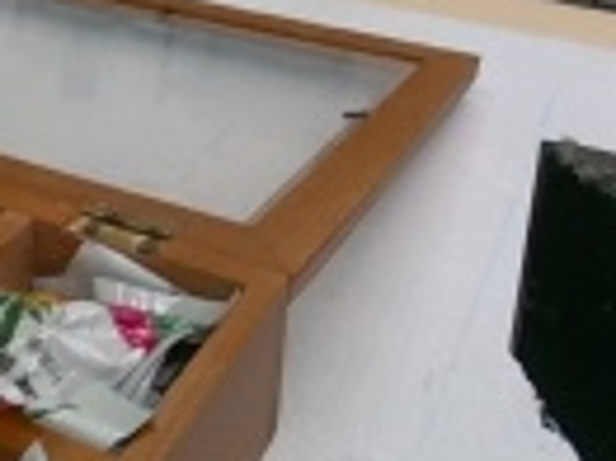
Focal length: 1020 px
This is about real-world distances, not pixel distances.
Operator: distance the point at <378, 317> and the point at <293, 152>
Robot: 7.8 centimeters
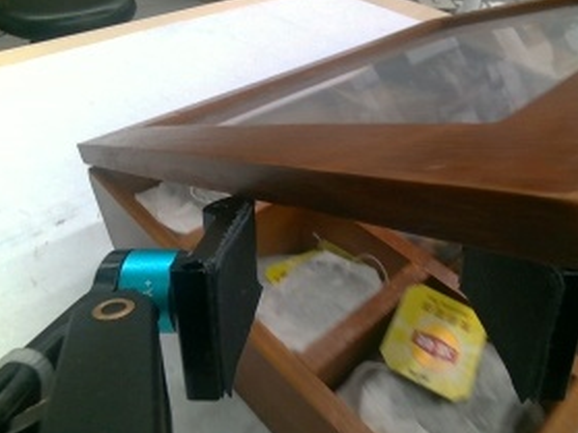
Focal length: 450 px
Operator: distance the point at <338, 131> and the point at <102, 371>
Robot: 5.8 centimeters
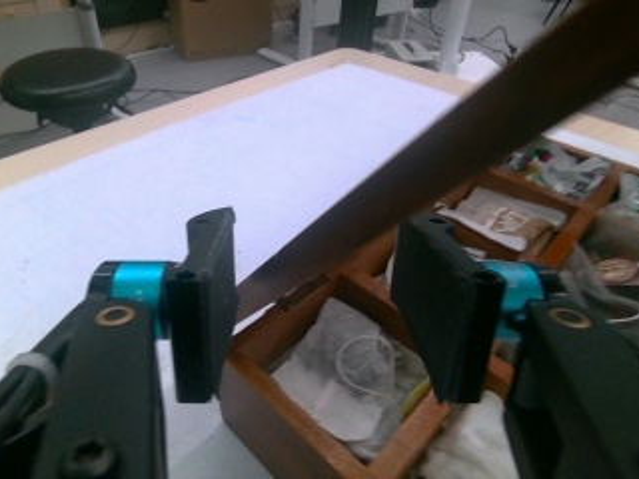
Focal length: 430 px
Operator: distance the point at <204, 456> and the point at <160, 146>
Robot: 26.3 centimeters
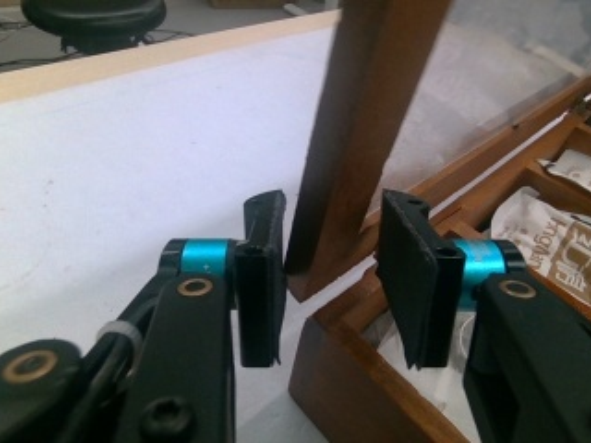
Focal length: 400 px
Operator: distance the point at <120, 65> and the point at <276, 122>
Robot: 15.0 centimeters
